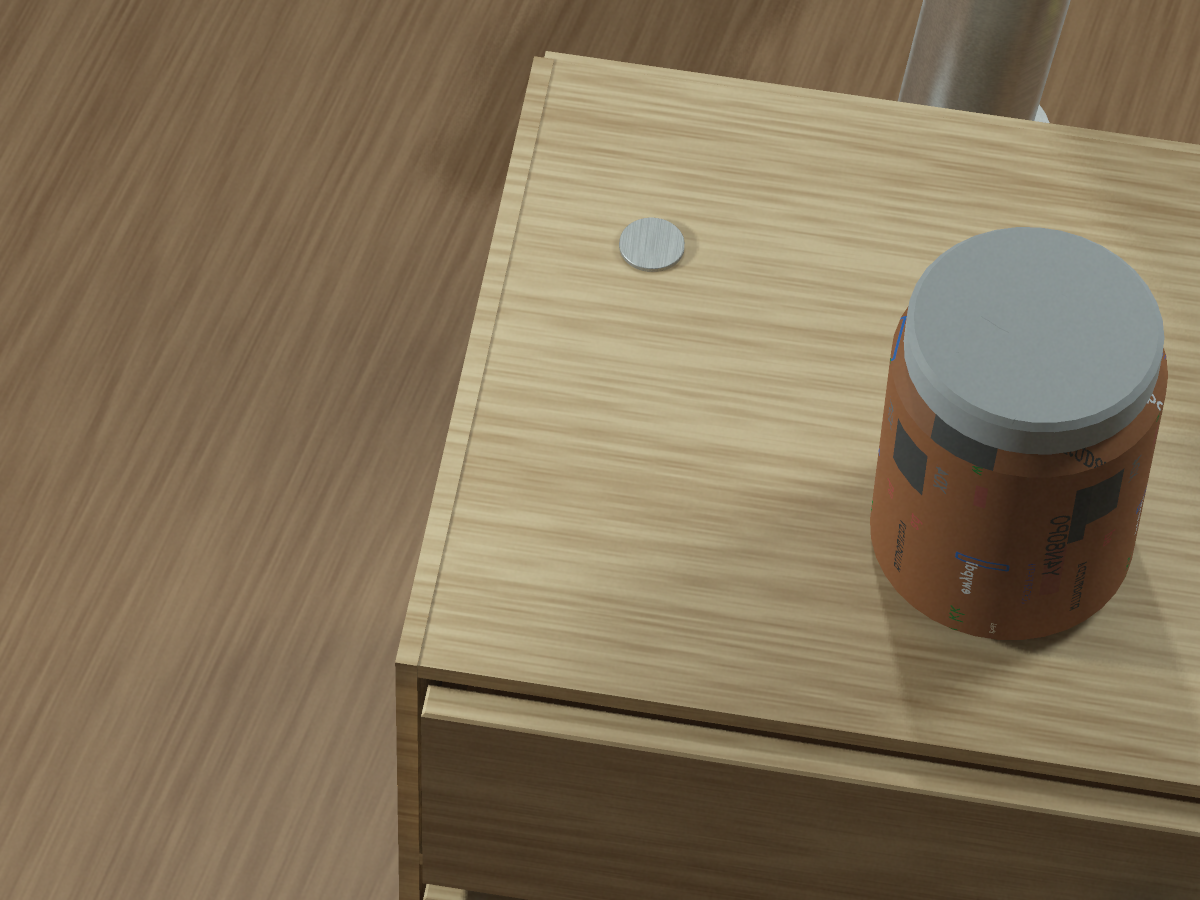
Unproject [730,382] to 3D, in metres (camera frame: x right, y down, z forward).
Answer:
(0.042, -0.022, 1.525)

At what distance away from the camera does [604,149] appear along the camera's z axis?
1.580 m

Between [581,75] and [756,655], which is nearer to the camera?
[756,655]

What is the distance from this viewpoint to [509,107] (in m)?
2.035

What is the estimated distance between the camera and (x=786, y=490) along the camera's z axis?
4.922ft

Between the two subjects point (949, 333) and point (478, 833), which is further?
point (478, 833)

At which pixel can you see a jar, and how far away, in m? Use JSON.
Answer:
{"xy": [1018, 433], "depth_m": 1.381}

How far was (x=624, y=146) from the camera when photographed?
5.186 feet

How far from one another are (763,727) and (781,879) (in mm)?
70

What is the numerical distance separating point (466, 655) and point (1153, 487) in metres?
0.227

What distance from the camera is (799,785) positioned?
4.773 ft

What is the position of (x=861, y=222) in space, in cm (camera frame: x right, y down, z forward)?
(8.6, -7.5, 156.4)

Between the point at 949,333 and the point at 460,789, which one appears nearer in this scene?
the point at 949,333

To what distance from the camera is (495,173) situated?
2014 millimetres

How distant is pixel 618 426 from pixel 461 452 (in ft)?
0.168

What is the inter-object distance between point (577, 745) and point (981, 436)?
167 mm

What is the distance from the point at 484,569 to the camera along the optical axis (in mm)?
1480

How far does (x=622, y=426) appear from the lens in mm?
1513
